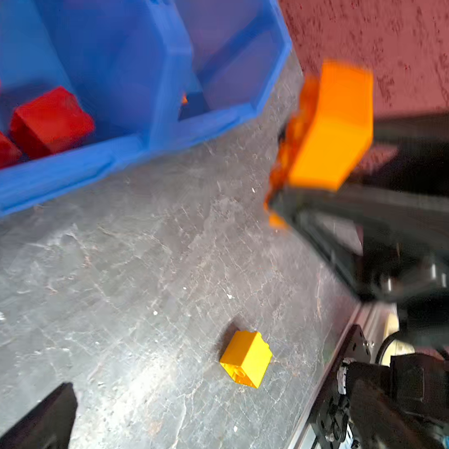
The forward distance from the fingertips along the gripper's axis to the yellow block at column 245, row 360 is 5.3 in.
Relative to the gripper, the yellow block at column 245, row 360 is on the right.
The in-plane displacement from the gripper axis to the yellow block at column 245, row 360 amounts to 1.3 in to the right and 5.3 in down.
